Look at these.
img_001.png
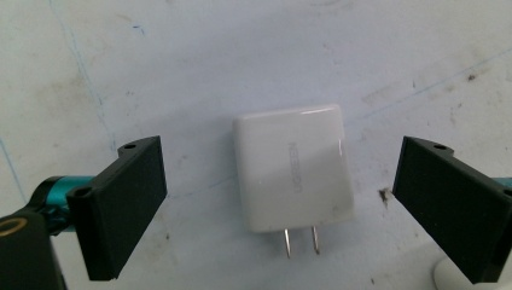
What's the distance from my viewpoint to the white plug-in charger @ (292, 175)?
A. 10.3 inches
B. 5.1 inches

B

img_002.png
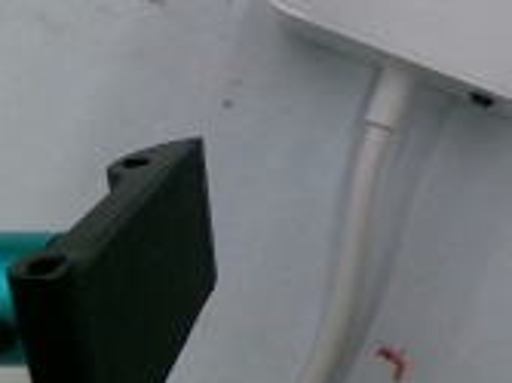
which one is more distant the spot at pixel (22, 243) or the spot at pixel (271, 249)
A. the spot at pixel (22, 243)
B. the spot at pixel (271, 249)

B

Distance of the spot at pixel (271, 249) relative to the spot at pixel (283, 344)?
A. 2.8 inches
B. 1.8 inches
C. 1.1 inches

C

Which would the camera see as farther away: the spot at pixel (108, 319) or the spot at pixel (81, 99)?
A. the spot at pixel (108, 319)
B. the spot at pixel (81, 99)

B

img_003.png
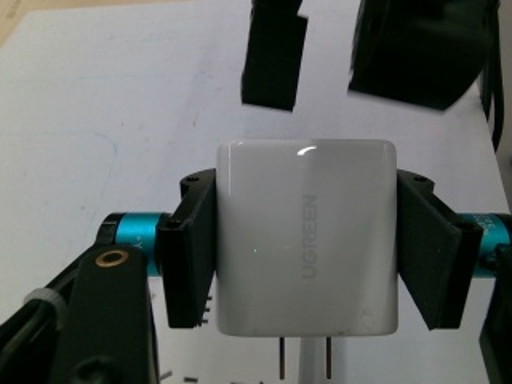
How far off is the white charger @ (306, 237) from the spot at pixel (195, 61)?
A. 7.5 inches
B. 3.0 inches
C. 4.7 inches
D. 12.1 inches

D

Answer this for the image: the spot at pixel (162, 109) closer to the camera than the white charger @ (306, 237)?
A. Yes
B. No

B

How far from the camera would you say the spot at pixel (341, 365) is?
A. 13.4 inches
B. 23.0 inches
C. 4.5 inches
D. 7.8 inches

D

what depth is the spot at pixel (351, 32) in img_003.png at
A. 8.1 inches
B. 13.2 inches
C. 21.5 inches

B

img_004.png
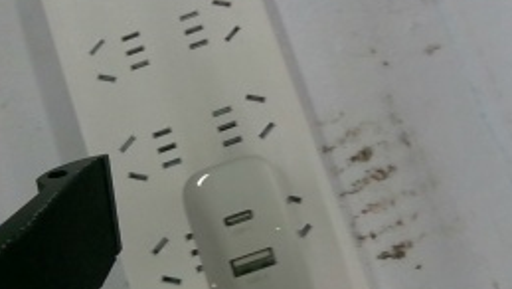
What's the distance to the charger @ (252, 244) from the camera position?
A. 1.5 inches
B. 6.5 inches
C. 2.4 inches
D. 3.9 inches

B

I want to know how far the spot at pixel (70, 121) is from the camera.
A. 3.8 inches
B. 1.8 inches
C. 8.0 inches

C

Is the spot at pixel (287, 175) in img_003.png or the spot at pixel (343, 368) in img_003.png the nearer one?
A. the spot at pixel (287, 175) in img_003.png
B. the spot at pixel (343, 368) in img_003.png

A

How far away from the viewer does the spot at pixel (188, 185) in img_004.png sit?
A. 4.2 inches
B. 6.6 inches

B

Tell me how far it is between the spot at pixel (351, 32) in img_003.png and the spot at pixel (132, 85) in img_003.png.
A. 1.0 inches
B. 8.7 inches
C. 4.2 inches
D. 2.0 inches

B

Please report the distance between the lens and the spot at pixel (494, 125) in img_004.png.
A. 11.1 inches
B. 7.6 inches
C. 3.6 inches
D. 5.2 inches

B

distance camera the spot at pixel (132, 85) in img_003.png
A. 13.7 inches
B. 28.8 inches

A

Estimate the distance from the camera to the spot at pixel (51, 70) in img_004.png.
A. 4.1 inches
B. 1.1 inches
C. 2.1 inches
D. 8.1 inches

D

